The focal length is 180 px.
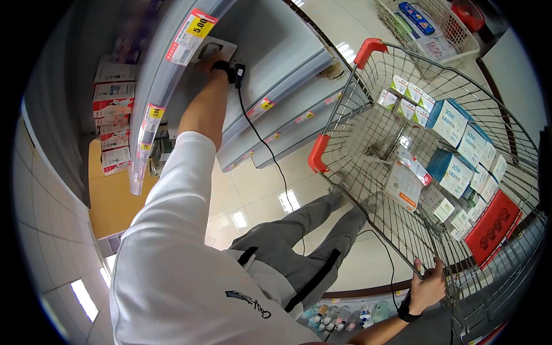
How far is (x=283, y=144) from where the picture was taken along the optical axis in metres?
1.17

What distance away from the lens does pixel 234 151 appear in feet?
3.34

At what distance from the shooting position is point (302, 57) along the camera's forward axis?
359mm

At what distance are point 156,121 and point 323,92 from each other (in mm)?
605

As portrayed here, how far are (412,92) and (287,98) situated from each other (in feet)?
1.65

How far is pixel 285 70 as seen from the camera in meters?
0.39

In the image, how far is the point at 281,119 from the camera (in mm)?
786

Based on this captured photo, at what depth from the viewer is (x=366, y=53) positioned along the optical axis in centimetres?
29.9

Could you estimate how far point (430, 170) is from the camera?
0.44 metres

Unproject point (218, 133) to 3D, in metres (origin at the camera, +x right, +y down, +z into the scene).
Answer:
(-0.113, -0.069, 0.291)

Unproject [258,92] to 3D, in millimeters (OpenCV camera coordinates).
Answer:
(-67, -220, 452)

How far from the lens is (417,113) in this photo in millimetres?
394

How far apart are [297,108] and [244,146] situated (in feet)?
1.28

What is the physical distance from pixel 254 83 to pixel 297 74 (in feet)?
0.46

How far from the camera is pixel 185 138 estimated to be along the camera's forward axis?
22.5 cm

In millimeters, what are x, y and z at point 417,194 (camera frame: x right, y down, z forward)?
(459, 75, 471)
